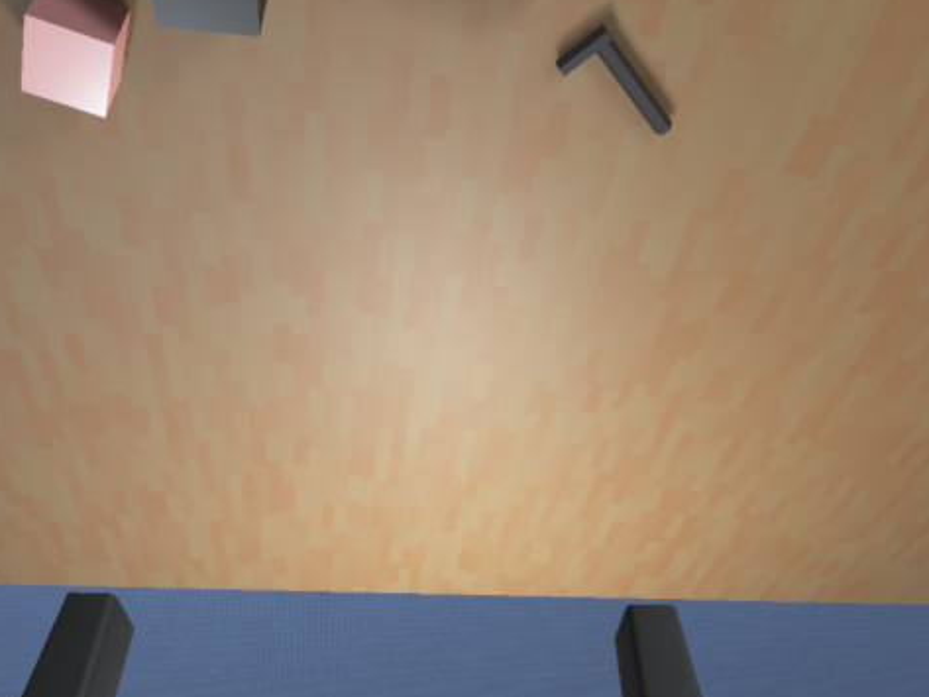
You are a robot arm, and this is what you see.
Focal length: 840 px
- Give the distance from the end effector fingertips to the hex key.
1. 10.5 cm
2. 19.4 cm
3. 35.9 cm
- 3
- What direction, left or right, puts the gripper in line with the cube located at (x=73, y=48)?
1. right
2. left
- 2
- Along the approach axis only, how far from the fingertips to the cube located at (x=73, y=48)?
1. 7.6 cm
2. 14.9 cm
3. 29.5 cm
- 3
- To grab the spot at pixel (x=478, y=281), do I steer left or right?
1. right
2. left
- 1
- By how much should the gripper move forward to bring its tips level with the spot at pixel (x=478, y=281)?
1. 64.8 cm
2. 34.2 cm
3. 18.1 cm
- 2
